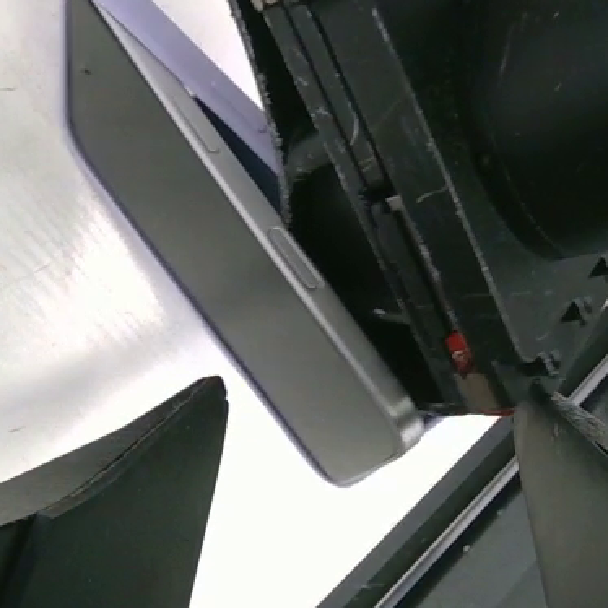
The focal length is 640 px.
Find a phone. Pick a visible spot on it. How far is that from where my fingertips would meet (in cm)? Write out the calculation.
Where the fingertips would meet: at (367, 392), depth ≈ 14.9 cm
Phone: at (145, 138), depth ≈ 16.9 cm
Ahead = object depth - fingertip depth = 16.9 - 14.9 = 2.0 cm
Right of the fingertips ≈ -5.9 cm
Down from the fingertips ≈ -6.5 cm
Straight-line distance = √(ahead² + right² + down²) = √(2.0² + (-5.9)² + (-6.5)²) = 9.0 cm
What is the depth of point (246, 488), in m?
0.246
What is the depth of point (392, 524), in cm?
28.0
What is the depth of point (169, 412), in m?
0.118
